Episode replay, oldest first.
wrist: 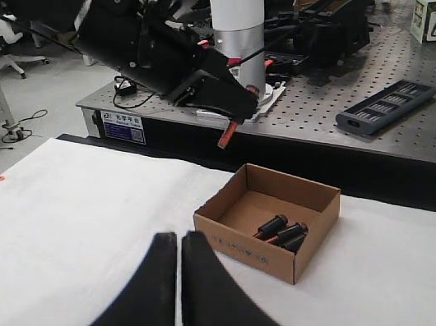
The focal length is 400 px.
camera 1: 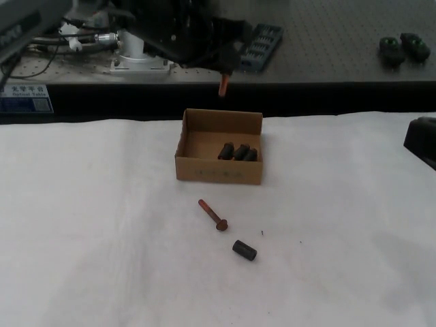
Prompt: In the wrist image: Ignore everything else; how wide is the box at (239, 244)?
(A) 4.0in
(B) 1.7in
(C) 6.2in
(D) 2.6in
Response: (C) 6.2in

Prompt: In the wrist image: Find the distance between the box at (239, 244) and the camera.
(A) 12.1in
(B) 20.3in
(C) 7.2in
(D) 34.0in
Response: (B) 20.3in

